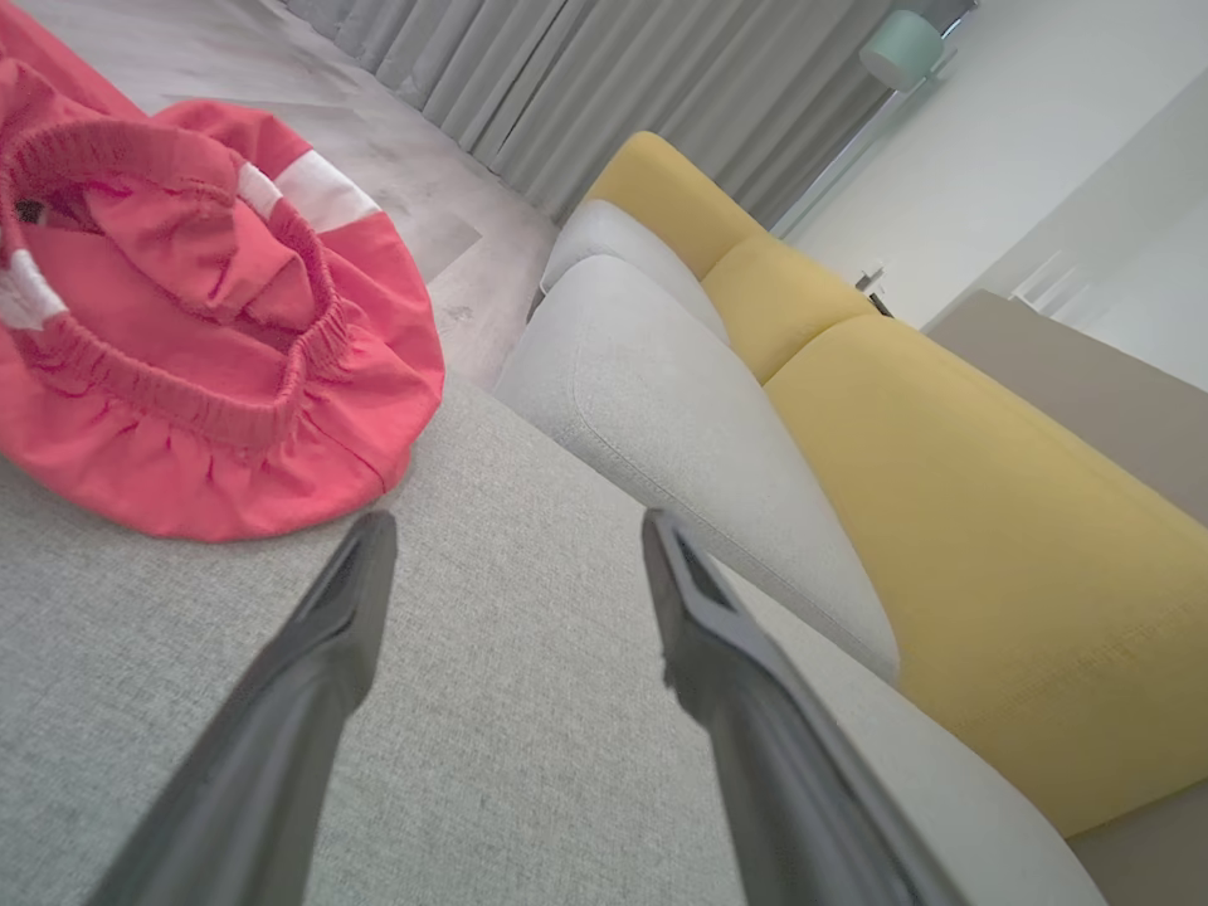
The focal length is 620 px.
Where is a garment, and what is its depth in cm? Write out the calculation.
Location: (126, 285)
Edge pixels: (25, 469), (146, 117)
Apparent size = sqrt((146 - 25)^2 + (469 - 117)^2) = 372 px
Real size: about 10.3 cm
Depth = focal length * real size / apparent size = 620 * 10.3 / 372 = 17.2 cm
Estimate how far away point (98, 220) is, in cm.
17.8
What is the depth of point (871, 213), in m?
2.484
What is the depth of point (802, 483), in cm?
92.9
